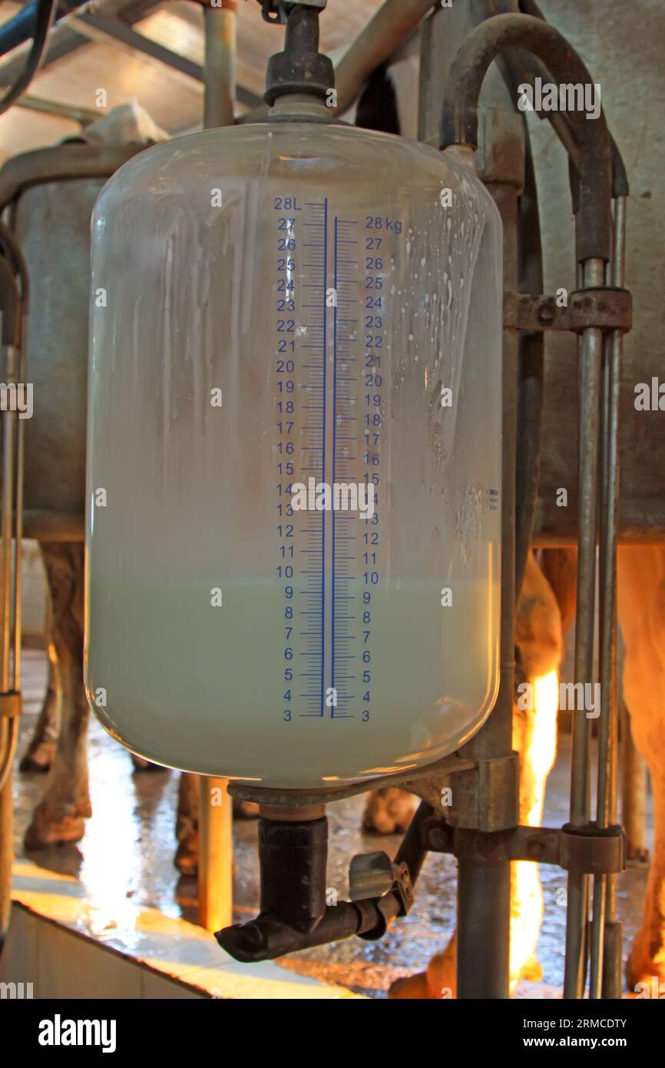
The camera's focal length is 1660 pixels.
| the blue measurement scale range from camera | 3.5 ft |
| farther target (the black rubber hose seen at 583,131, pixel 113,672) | The black rubber hose seen at 583,131 |
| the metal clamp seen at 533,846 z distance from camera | 4.3 ft |
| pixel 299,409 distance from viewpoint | 3.5 ft |
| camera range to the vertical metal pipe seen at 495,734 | 4.3 ft |
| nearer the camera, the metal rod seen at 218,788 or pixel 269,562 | Pixel 269,562 |
